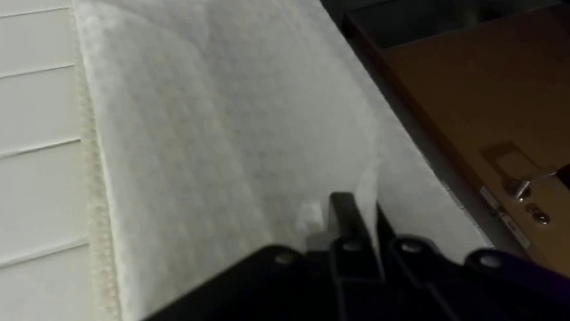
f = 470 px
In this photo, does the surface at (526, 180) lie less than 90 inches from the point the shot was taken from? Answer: yes
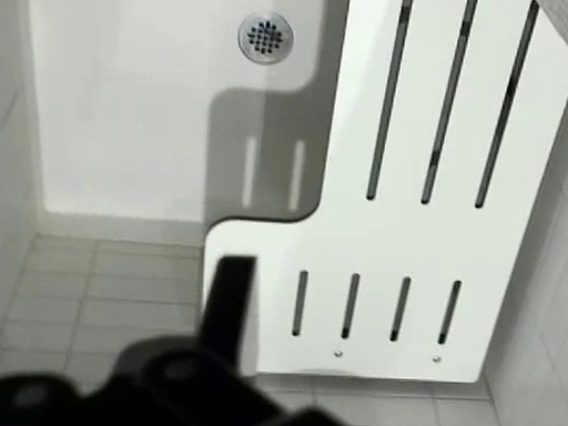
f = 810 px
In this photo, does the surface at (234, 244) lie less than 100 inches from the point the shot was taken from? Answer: yes
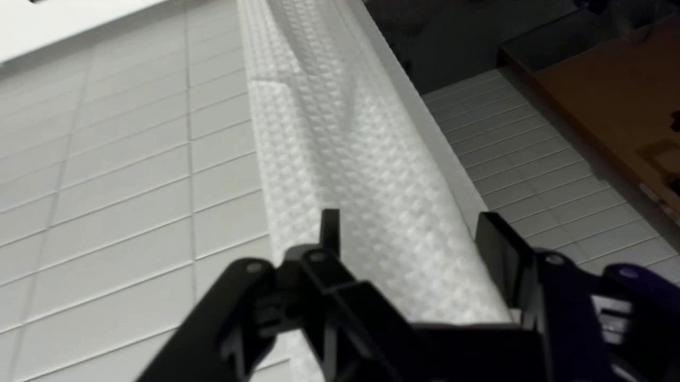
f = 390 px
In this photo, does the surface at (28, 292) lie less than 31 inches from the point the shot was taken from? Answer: yes
